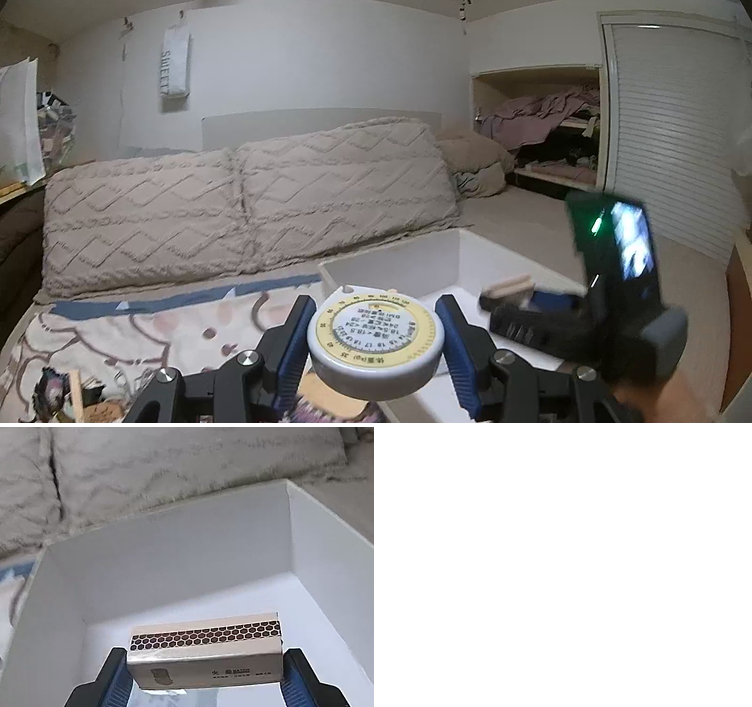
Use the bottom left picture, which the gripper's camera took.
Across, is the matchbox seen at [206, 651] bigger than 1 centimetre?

yes

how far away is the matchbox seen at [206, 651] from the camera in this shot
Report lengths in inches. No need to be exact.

4

